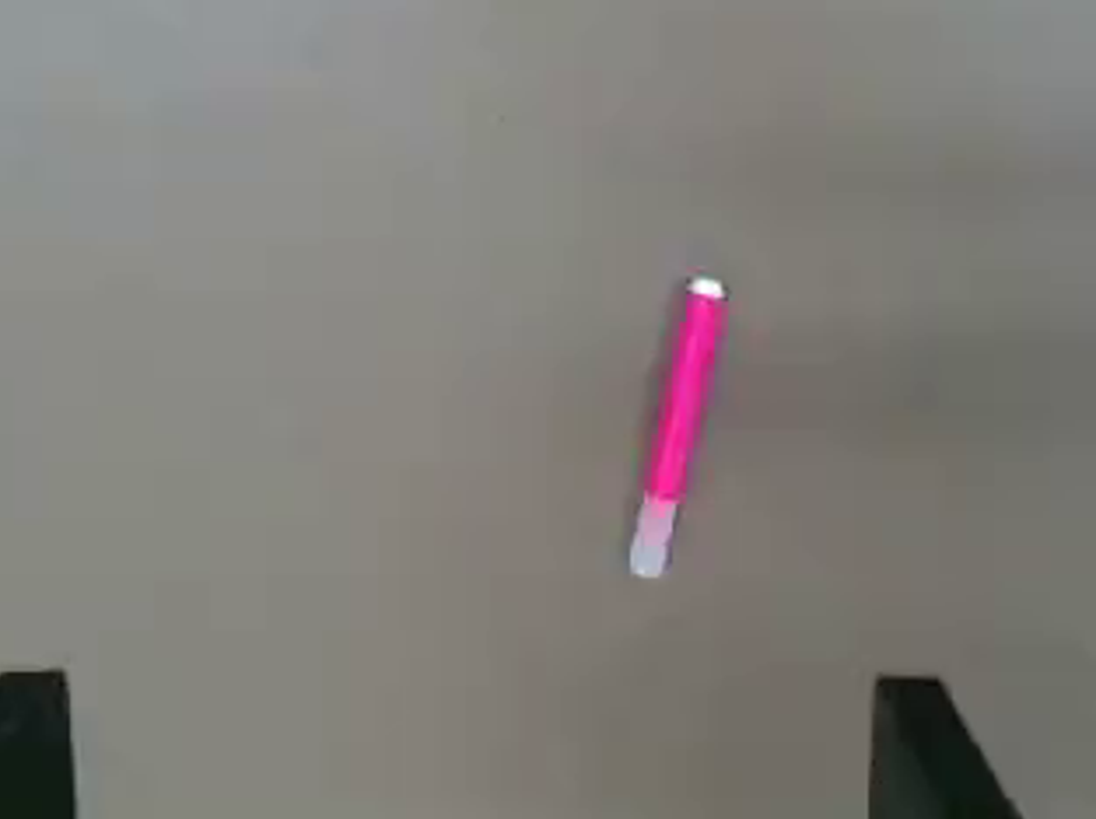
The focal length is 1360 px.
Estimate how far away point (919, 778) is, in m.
0.117
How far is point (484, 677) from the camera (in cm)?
60.8
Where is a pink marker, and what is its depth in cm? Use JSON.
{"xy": [705, 299], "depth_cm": 57.6}
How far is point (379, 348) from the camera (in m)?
0.588
